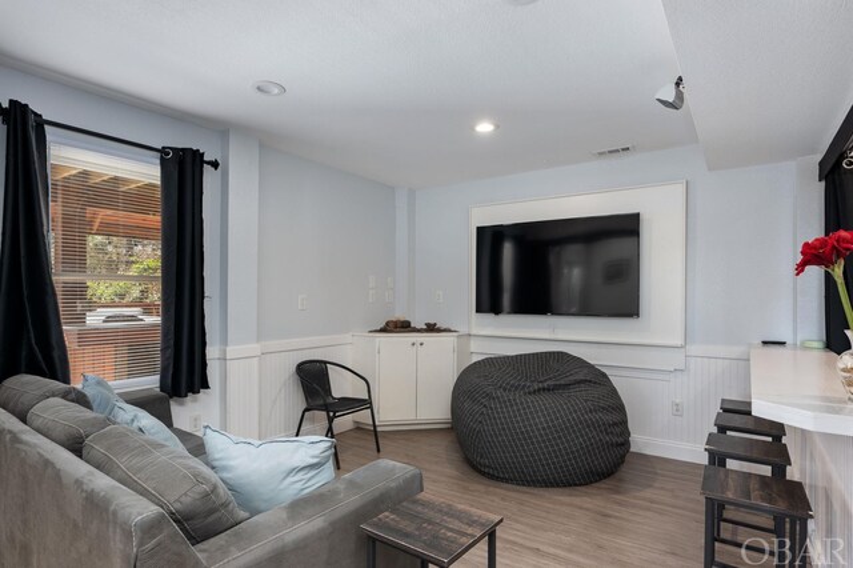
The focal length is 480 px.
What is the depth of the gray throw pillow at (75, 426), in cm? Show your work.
Edges: (26, 420), (112, 424)
Real size ≈ 29.3 cm
Size in the image = √((112 − 26)² + (424 − 420)²) = 86 px
Depth = focal length × real size ÷ size in the image = 480 × 29.3 ÷ 86 = 163.5 cm
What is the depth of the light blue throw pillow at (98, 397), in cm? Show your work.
Edges: (82, 374), (112, 412)
Real size ≈ 21.6 cm
Size in the image = √((112 − 82)² + (412 − 374)²) = 48 px
Depth = focal length × real size ÷ size in the image = 480 × 21.6 ÷ 48 = 216.0 cm
